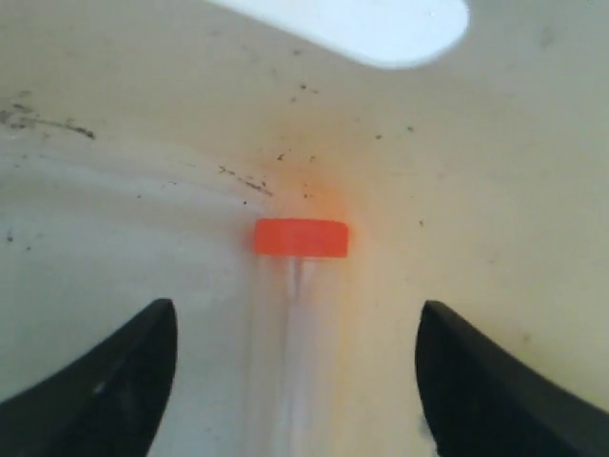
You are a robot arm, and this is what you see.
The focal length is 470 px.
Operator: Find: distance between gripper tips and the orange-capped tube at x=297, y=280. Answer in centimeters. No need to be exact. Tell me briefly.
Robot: Looks like 5 cm.
